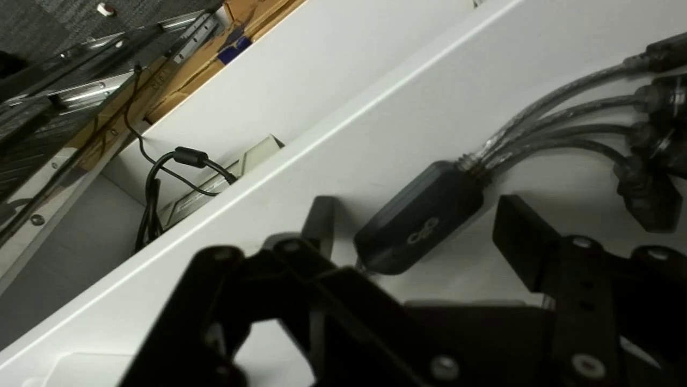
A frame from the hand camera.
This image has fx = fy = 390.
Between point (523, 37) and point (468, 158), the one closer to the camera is point (523, 37).
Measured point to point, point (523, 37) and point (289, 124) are 39.3 cm apart.
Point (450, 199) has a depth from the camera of 16.6 cm.
